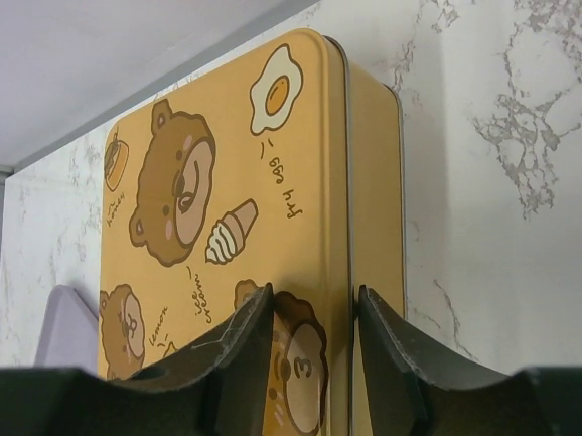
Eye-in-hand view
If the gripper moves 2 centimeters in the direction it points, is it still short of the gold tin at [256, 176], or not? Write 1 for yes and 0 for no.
1
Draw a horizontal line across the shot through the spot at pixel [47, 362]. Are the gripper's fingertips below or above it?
above
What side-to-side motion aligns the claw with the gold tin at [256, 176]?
left by 2.4 centimeters
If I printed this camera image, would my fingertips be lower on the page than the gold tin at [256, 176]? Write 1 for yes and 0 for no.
1
